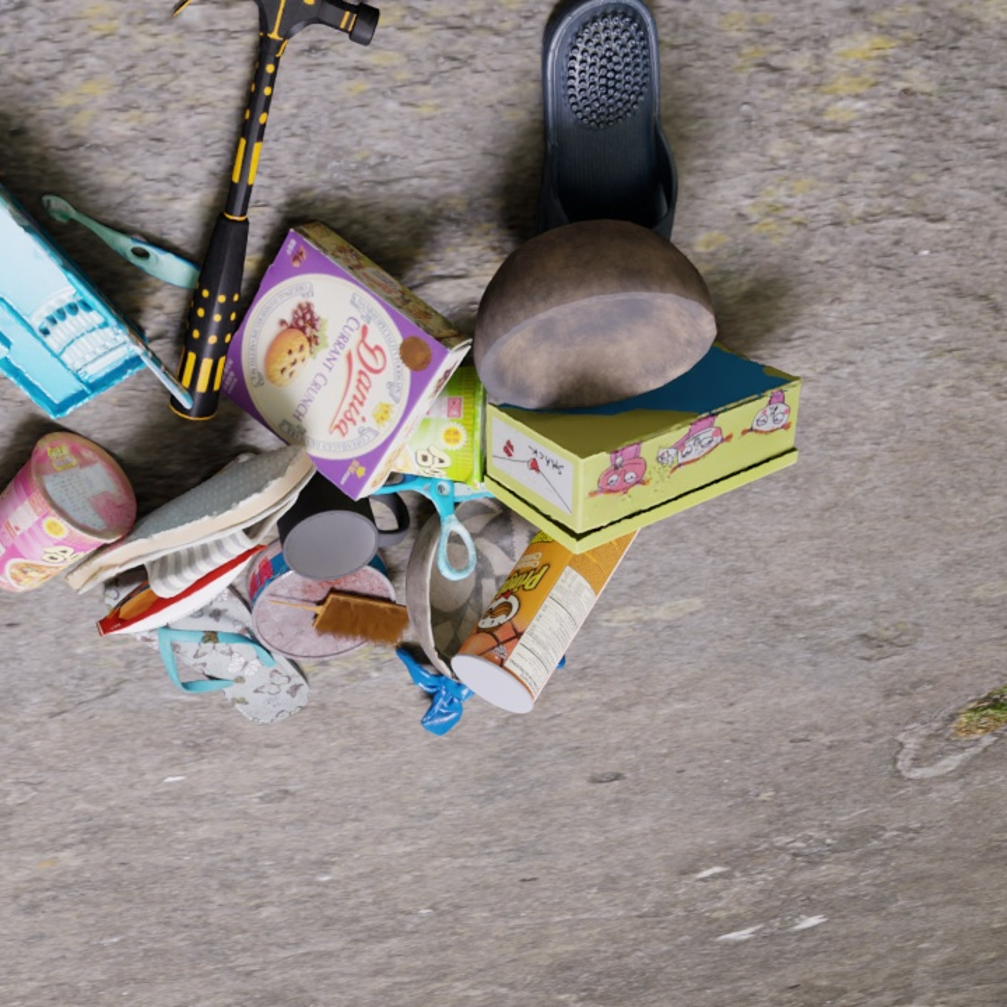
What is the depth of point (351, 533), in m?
1.01
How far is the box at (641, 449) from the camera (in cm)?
98.3
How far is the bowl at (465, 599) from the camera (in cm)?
112.2
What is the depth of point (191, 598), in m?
1.02
